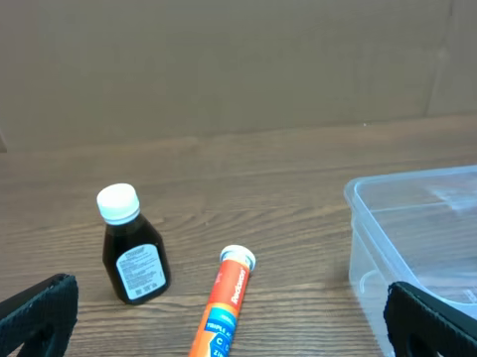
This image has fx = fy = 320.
Question: The orange tube near (217, 326) is the target. How far do I shift sideways and vertically to align?
Answer: 1.0 centimeters to the left; 13.0 centimeters down

Question: Checking alignment with the dark bottle near (135, 259): does the arm go left or right?
Answer: left

Question: Verify: TCP axis passes within 4.6 centimeters of the white cap near (117, 201).
Answer: no

Question: Moving forward 7 centimeters along where it's aimed, does the hand stay short of the white cap near (117, 201)?
Answer: yes

